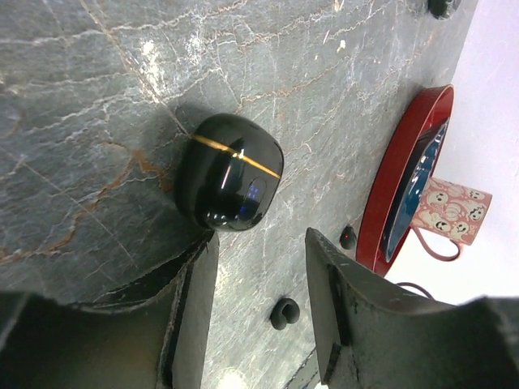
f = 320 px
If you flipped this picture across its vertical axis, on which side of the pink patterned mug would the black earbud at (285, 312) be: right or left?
right
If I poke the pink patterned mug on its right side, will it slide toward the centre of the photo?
yes
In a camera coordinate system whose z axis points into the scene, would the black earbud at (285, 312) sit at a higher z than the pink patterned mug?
no
